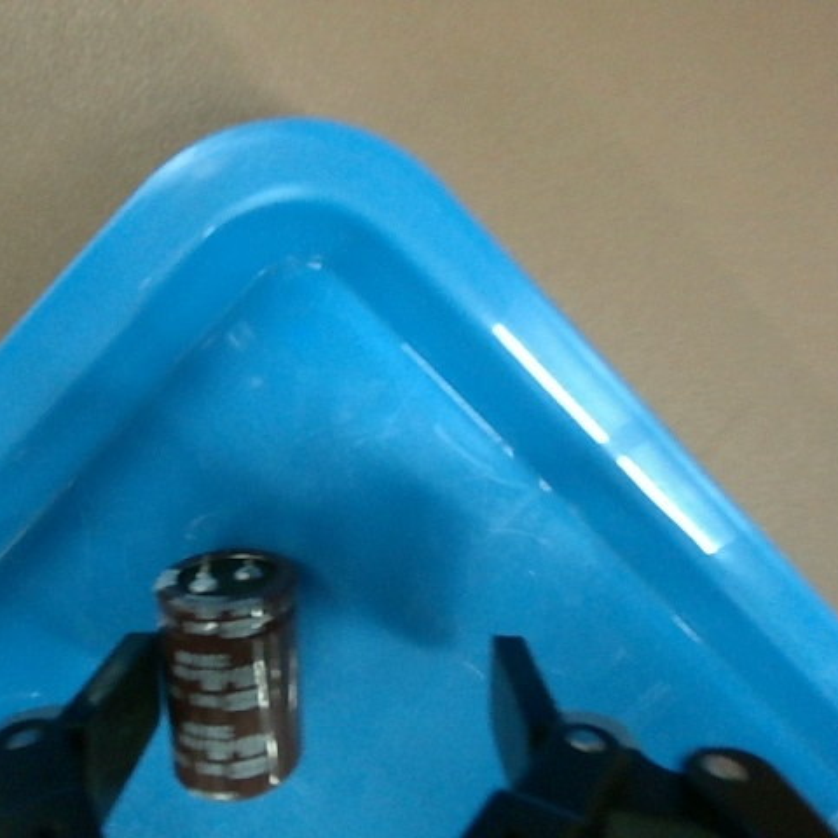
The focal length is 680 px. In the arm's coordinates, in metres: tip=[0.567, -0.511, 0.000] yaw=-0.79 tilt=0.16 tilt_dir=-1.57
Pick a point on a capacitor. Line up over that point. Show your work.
Capacitor: at (229, 673)
Going straight down, the gripper lands at: (323, 675)
Offset right in the picture ≈ -0.019 m
Offset up in the picture ≈ 0.022 m
Picture right, in the arm's axes = (cos(yaw), sin(yaw)) = (cos(-0.79), sin(-0.79)) = (0.704, -0.710)
Picture up, in the arm's axes = (-sin(yaw), cos(yaw)) = (0.710, 0.704)
Move = offset right × picture right + offset up × picture up = -0.019 × (0.704, -0.710) + 0.022 × (0.710, 0.704) = (0.002, 0.029) m
New position = tip + move = (0.567, -0.511) + (0.002, 0.029) = (0.569, -0.482) m
Distance to move = √(0.002² + 0.029²) = 0.029 m
Lined up before the move (within 0.02 m)? 0.029 ≥ 0.02, so no
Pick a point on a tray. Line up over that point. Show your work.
Tray: at (325, 192)
Going straight down, the gripper lands at: (323, 675)
Offset right in the picture ≈ 0.002 m
Offset up in the picture ≈ 0.110 m
Picture right, in the arm's axes = (cos(yaw), sin(yaw)) = (cos(-0.79), sin(-0.79)) = (0.704, -0.710)
Picture up, in the arm's axes = (-sin(yaw), cos(yaw)) = (0.710, 0.704)
Move = offset right × picture right + offset up × picture up = 0.002 × (0.704, -0.710) + 0.110 × (0.710, 0.704) = (0.080, 0.076) m
New position = tip + move = (0.567, -0.511) + (0.080, 0.076) = (0.647, -0.435) m
Distance to move = √(0.080² + 0.076²) = 0.110 m
Lined up before the move (within 0.02 m)? 0.110 ≥ 0.02, so no
